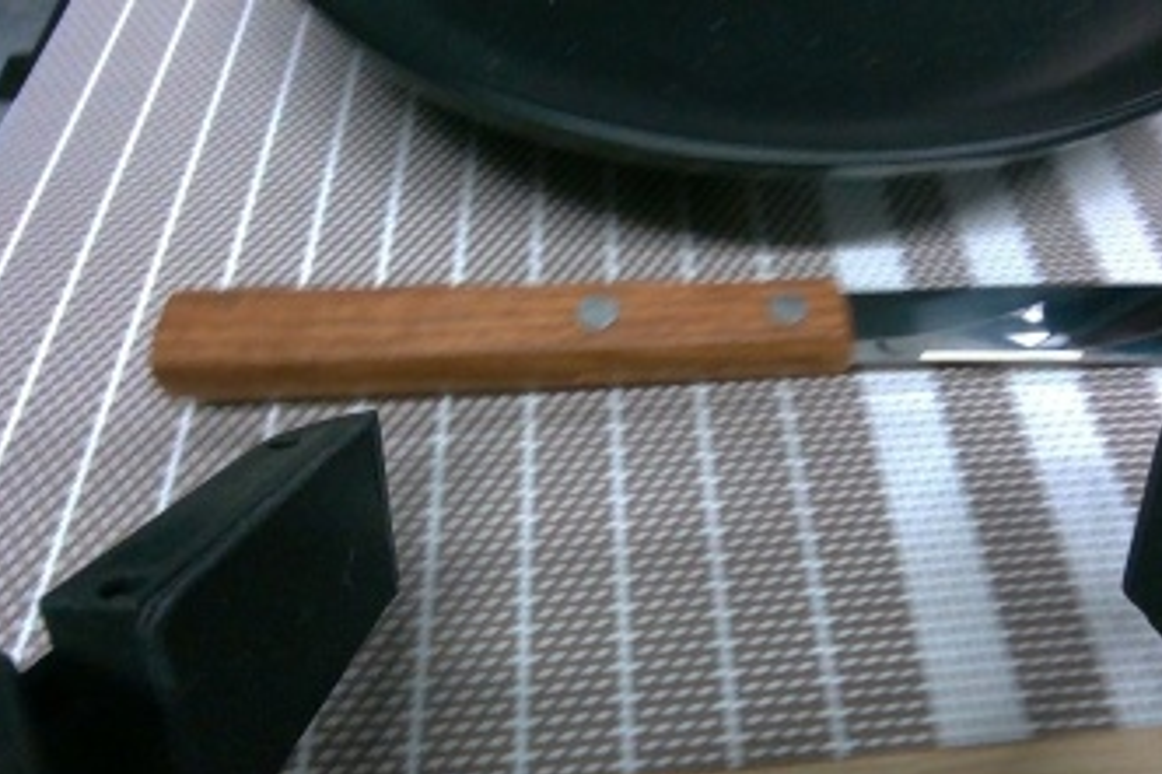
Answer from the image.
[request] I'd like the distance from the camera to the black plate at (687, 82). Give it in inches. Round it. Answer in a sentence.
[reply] The camera depth at the black plate at (687, 82) is 5 in.
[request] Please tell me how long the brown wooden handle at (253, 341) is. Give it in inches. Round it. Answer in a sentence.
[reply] Physically, the brown wooden handle at (253, 341) is about 4 in in length.
